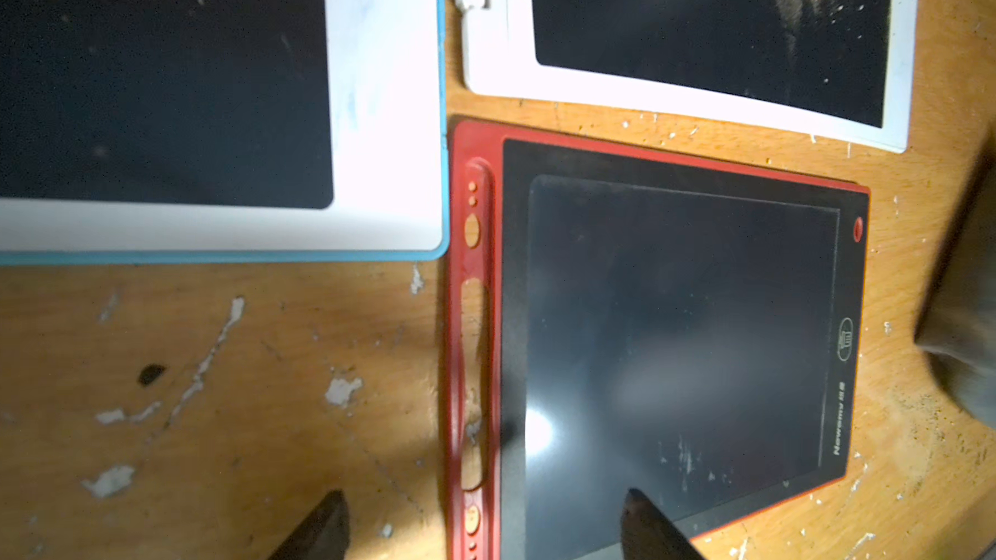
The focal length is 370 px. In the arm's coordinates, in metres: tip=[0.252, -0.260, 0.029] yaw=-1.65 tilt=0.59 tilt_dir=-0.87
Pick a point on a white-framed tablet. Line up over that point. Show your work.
White-framed tablet: at (709, 39)
Where the gripper would land: (450, 473)
Gap right in the picture ≈ 0.100 m
Gap up in the picture ≈ 0.135 m
Picture right, in the arm's axes = (cos(yaw), sin(yaw)) = (cos(-1.65), sin(-1.65)) = (-0.079, -0.997)
Picture up, in the arm's axes = (-sin(yaw), cos(yaw)) = (0.997, -0.079)
Move = gap right * picture right + gap up * picture up = 0.100 * (-0.079, -0.997) + 0.135 * (0.997, -0.079) = (0.127, -0.110) m
Goal = tip + move = (0.252, -0.260) + (0.127, -0.110) = (0.379, -0.370) m
Length of the move = sqrt(0.127^2 + (-0.110)^2) = 0.168 m
Lined up before the move (within 0.02 m)? 0.168 >= 0.02, so no
